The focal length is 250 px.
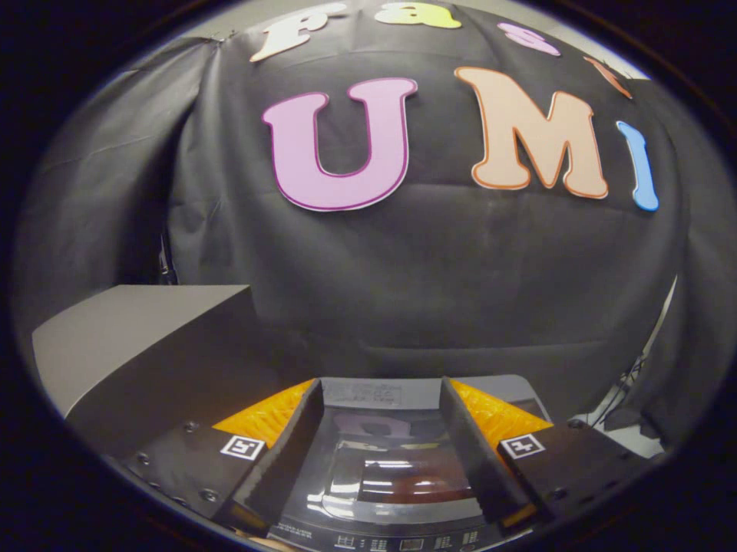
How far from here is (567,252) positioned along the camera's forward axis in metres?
0.374

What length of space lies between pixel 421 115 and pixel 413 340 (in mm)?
496

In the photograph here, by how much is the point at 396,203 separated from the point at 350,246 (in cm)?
12.6

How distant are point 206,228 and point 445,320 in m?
0.578

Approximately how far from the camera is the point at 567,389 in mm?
480

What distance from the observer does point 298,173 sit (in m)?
0.432

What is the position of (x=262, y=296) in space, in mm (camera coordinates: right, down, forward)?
(-250, 52, 556)

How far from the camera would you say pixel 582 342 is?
1.391ft

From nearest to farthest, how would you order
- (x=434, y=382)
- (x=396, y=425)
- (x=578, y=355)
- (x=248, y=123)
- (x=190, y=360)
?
(x=190, y=360) → (x=396, y=425) → (x=434, y=382) → (x=248, y=123) → (x=578, y=355)

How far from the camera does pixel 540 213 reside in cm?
36.2

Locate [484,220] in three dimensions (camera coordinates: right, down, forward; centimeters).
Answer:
(19.6, -11.2, 39.0)

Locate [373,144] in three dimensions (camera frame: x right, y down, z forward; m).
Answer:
(0.004, -0.252, 0.367)

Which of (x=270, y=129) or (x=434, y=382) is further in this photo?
(x=270, y=129)

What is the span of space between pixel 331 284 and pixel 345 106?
402 mm

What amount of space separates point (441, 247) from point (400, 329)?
0.209 m

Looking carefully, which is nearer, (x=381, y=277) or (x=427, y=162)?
(x=427, y=162)

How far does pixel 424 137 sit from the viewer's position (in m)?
0.347

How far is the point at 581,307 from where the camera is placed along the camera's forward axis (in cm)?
40.2

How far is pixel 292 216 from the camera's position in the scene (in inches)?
18.77

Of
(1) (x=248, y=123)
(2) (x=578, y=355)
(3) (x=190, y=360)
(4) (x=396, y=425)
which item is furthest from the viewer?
(2) (x=578, y=355)

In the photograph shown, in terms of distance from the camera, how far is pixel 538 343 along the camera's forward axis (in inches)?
17.65

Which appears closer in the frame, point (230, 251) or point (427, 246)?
point (427, 246)

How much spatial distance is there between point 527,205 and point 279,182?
0.469 m
